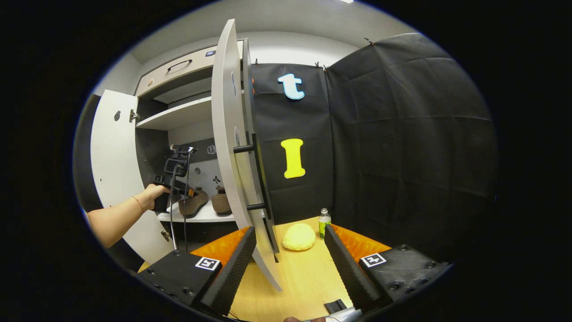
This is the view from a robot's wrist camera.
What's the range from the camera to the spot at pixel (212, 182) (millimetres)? 681 millimetres
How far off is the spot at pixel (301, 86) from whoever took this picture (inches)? 39.8 inches
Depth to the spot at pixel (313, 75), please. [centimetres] 102.4 centimetres
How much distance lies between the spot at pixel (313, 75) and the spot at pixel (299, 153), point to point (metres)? 0.805 metres
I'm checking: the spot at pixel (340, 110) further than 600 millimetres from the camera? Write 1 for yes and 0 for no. 1
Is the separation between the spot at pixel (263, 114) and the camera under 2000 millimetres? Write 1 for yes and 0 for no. 1
